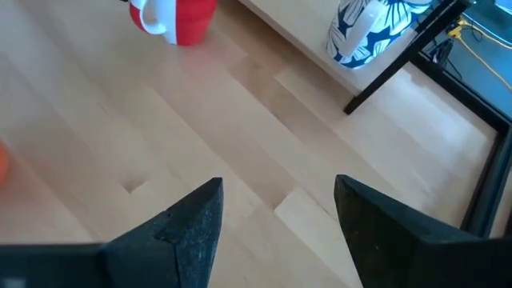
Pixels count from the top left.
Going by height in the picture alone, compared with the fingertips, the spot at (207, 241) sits lower.
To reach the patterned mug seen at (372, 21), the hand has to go right.
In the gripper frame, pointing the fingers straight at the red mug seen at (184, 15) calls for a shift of 9.1 cm left and 8.9 cm up.
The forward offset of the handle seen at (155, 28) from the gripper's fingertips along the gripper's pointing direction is 21.7 cm.
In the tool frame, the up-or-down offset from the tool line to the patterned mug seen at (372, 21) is 8.1 cm up.
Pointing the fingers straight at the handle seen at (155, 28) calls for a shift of 12.2 cm left and 7.5 cm up.
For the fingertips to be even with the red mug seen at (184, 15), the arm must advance 22.6 cm.
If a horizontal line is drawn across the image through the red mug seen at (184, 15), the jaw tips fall below it.
